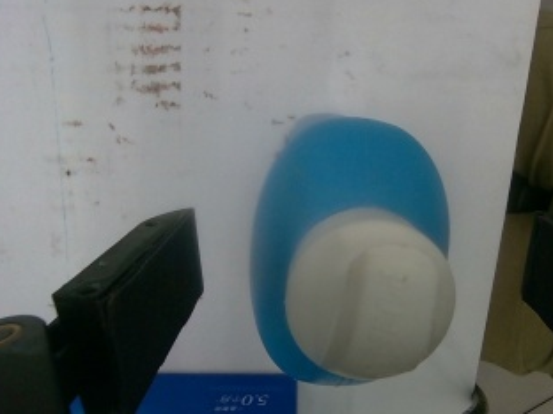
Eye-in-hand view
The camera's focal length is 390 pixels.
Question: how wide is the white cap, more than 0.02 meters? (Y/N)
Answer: Y

